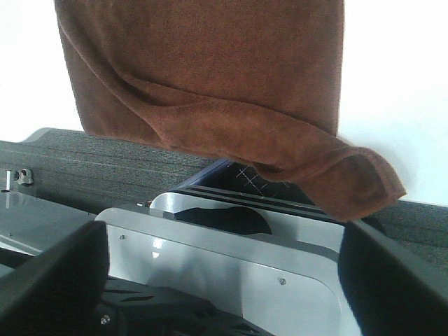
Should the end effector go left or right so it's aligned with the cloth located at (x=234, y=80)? Right
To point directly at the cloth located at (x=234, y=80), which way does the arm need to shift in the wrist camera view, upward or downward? Up
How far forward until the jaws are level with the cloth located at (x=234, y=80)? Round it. ~21 centimetres
